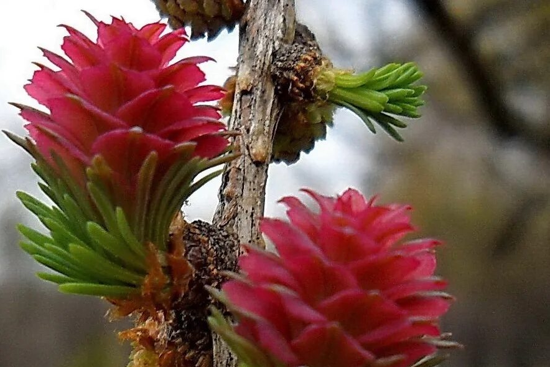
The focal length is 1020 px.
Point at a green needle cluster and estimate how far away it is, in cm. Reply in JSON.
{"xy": [108, 221], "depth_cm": 6.5}
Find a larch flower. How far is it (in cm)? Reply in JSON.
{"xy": [119, 156], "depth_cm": 6.4}
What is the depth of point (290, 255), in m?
0.057
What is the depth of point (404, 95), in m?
0.077
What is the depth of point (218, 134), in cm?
6.5
